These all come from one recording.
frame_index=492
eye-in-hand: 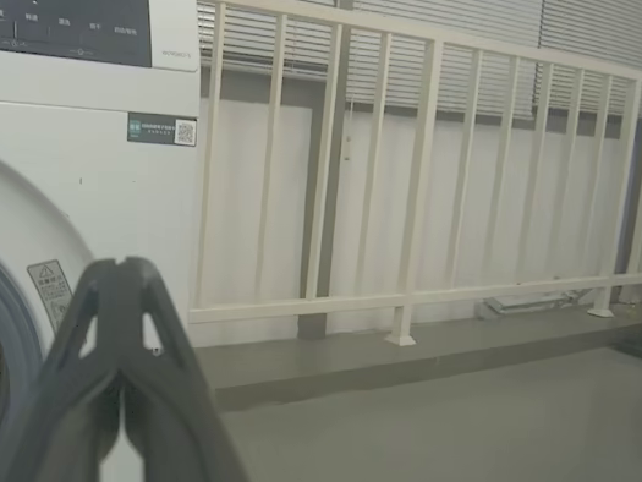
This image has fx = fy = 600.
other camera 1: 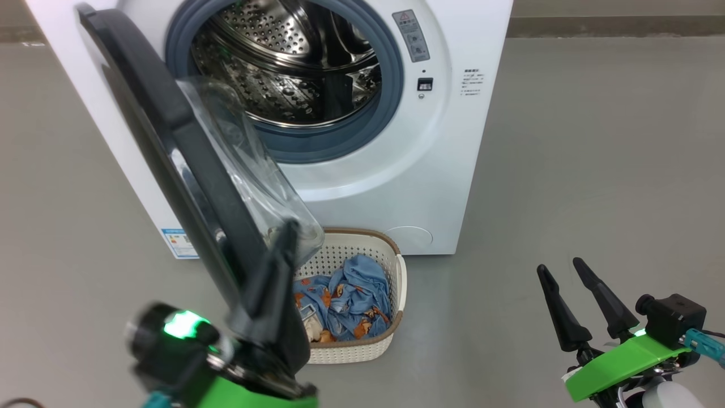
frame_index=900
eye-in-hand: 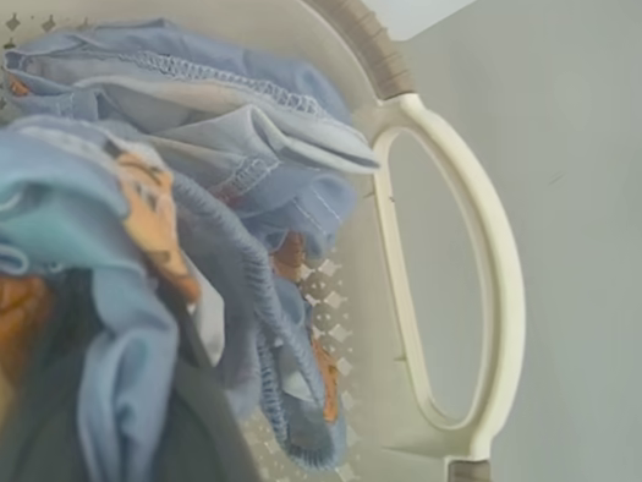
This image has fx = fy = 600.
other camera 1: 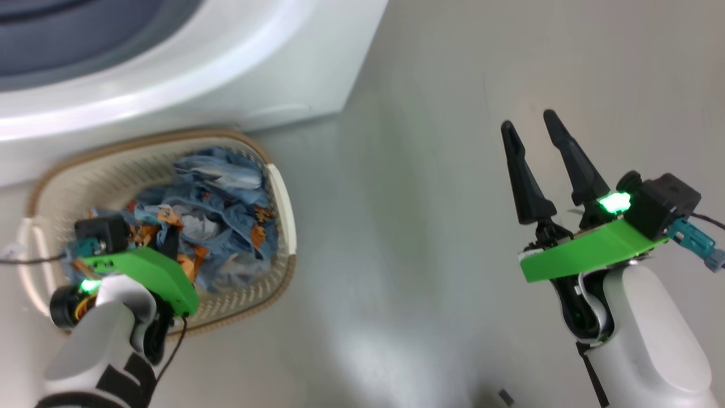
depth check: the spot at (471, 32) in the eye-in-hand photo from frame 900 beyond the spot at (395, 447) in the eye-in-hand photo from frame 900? yes
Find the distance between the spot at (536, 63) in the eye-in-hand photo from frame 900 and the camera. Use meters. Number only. 0.5
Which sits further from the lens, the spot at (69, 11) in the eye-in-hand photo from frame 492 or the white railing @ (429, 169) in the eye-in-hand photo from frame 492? white railing @ (429, 169) in the eye-in-hand photo from frame 492
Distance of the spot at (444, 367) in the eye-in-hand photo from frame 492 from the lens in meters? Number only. 1.7
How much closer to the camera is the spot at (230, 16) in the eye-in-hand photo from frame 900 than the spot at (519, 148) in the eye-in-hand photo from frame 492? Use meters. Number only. 1.7
